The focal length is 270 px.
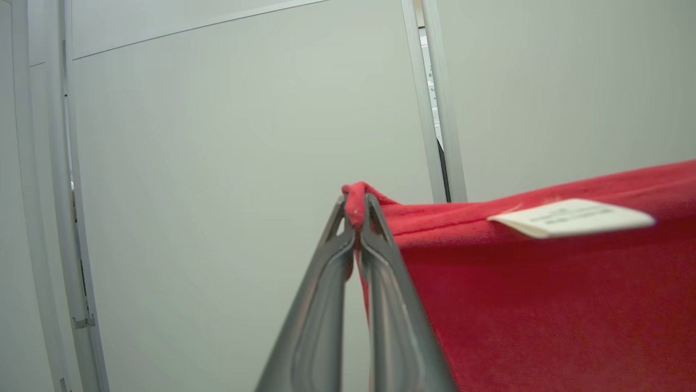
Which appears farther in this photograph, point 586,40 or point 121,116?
point 121,116

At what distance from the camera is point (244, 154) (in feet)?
2.188

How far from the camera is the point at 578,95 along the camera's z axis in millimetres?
604

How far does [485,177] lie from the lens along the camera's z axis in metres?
0.624

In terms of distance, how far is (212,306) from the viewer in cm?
68.0

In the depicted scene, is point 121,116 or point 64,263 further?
point 121,116

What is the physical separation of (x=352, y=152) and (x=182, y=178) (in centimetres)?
44.8

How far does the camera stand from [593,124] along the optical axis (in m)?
0.603

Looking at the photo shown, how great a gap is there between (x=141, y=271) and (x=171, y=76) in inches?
20.82

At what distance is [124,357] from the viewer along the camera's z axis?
0.697 meters

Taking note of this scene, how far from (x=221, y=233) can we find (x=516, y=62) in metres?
0.838

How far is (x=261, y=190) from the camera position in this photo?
0.666 meters

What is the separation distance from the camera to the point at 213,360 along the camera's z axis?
682mm

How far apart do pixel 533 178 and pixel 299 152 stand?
563mm

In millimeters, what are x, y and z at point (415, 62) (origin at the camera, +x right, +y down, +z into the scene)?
(161, -295, 636)

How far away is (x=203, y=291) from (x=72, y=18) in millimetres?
780

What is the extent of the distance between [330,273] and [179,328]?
846mm

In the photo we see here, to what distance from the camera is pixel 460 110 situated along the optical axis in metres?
0.626

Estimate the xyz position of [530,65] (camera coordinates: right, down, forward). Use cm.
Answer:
(42.9, -28.2, 61.2)

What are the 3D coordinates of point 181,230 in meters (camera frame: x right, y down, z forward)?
(-0.440, 0.119, 0.681)
